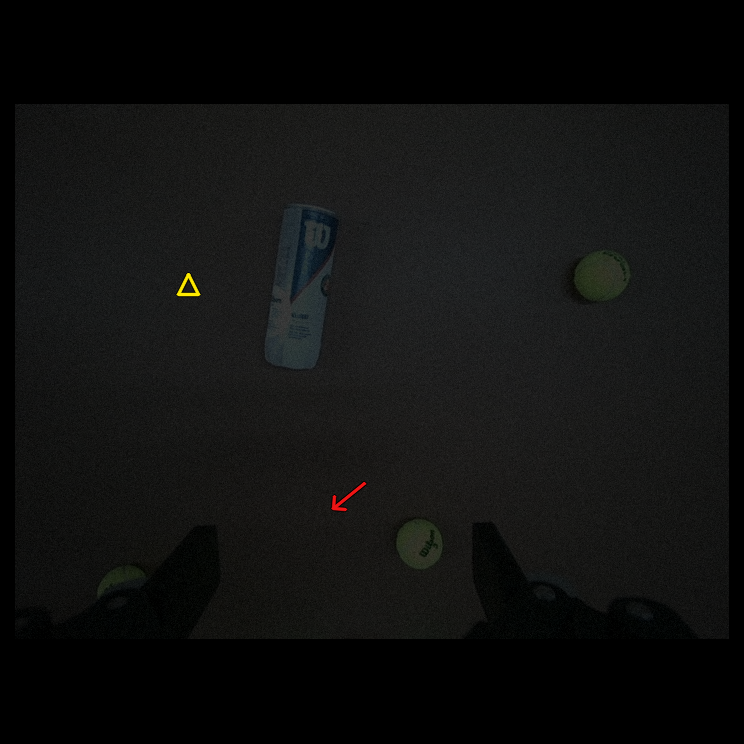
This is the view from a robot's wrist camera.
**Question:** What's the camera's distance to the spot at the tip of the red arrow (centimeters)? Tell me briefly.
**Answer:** 66 cm or so.

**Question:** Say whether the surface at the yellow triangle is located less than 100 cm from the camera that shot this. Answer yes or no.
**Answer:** Yes.

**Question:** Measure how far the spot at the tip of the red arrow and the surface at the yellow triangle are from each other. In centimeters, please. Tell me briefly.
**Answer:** Best guess: 40 cm.

